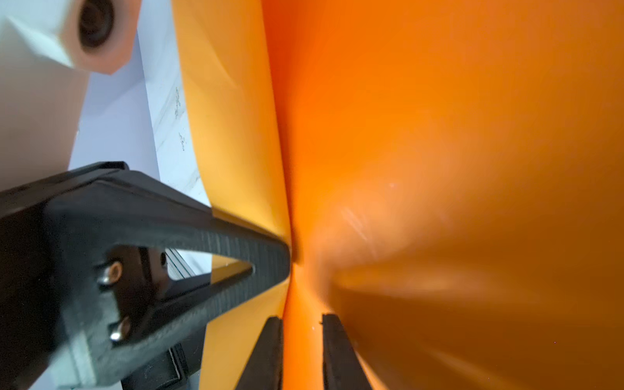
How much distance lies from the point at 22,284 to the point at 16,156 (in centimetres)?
4.3

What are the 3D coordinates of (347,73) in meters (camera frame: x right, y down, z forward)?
(0.010, -0.031, 0.071)

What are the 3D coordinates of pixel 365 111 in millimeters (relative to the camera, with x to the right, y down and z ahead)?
(14, -21, 70)

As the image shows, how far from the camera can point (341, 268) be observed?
98 millimetres

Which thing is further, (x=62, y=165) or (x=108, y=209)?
(x=62, y=165)

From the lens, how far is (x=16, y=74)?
0.234ft

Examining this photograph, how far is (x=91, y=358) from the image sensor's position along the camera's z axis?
0.291 ft

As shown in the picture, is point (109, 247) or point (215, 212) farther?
point (215, 212)

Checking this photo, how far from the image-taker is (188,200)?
0.107m

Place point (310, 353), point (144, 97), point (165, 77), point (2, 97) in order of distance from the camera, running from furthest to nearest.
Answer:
point (144, 97)
point (165, 77)
point (310, 353)
point (2, 97)

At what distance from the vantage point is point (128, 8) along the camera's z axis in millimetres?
84

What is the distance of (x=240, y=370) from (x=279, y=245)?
0.057 m

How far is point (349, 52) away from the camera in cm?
6.9

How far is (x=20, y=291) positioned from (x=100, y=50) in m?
0.074

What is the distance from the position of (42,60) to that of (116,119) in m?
0.551

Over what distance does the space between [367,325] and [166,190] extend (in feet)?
0.309

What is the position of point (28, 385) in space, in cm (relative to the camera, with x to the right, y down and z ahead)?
(-9.0, 5.6, 8.2)

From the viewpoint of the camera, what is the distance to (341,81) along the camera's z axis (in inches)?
2.88

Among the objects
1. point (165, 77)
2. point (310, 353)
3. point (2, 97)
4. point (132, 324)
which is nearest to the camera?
point (2, 97)

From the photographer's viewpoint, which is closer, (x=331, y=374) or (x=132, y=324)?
(x=331, y=374)

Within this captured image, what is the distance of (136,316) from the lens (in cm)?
10.0

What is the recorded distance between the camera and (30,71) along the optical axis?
0.074 meters
